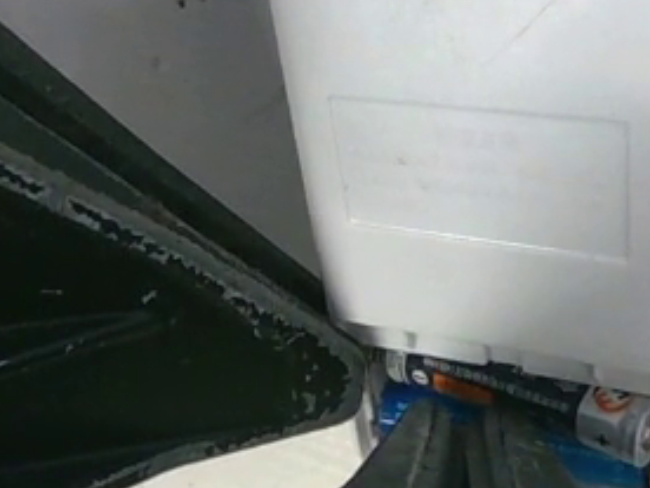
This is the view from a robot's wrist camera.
Need depth of pixel (455,196) from the camera. Use m. Reply in plain English.
=> In this image, the depth of pixel (455,196) is roughly 0.124 m.
Pixel (250,324) is how far from the camera? Use m. Reply in plain English.
=> From the viewpoint of this photo, pixel (250,324) is 0.134 m away.
Give the 3D distance separating pixel (455,196) and pixel (566,140). Use m. Reply in plain English.
=> distance from pixel (455,196) to pixel (566,140) is roughly 0.017 m
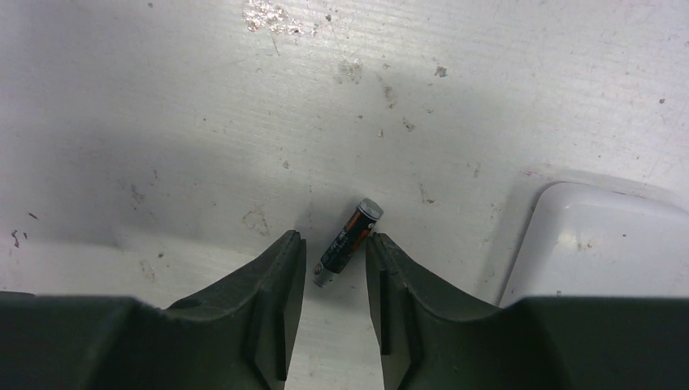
Need depth of pixel (485,254) from the camera. Use m. Reply in plain English.
=> In this image, the depth of pixel (485,254) is roughly 0.150 m.
Pixel (569,86) is how far from the camera? Use m. Reply in plain English.
=> From the viewpoint of this photo, pixel (569,86) is 0.129 m away.
Give the 3D distance separating pixel (292,101) and pixel (197,31). Use m. Reply in plain English.
=> distance from pixel (292,101) to pixel (197,31) is roughly 0.043 m
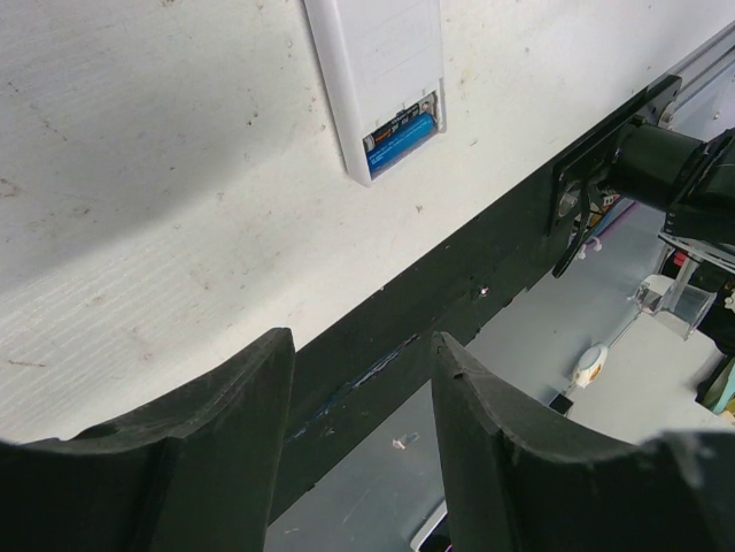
Need depth of pixel (509,46) from the camera. Use m. Reply in plain English.
=> In this image, the depth of pixel (509,46) is roughly 0.264 m.
Pixel (245,398) is how far from the camera? Use m. Reply in plain English.
=> From the viewpoint of this photo, pixel (245,398) is 0.096 m away.
Give the 3D distance separating pixel (634,384) and pixel (182,482). Use m. Reply in plain English.
=> distance from pixel (634,384) to pixel (182,482) is roughly 2.780 m
